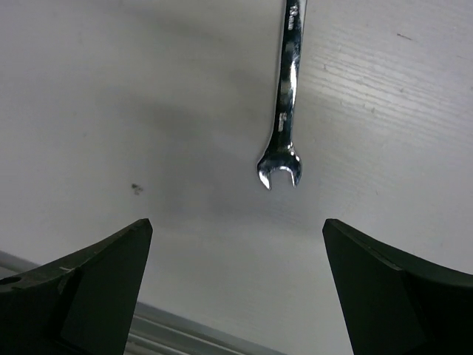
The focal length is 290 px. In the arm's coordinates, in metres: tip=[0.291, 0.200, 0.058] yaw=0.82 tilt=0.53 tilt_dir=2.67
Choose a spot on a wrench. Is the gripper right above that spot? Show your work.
Wrench: pixel (279, 157)
Spot straight below the gripper: (251, 180)
Error right in the picture ≈ 0.020 m
Error up in the picture ≈ 0.019 m
Picture right, in the arm's axes = (cos(yaw), sin(yaw)) = (cos(0.82), sin(0.82)) = (0.682, 0.731)
Picture up, in the arm's axes = (-sin(yaw), cos(yaw)) = (-0.731, 0.682)
Move = error right × picture right + error up × picture up = 0.020 × (0.682, 0.731) + 0.019 × (-0.731, 0.682) = (0.000, 0.028) m
New position = tip + move = (0.291, 0.200) + (0.000, 0.028) = (0.291, 0.228) m
Length of the move = √(0.000² + 0.028²) = 0.028 m
Lined up (within 0.02 m)? 0.028 ≥ 0.02, so no
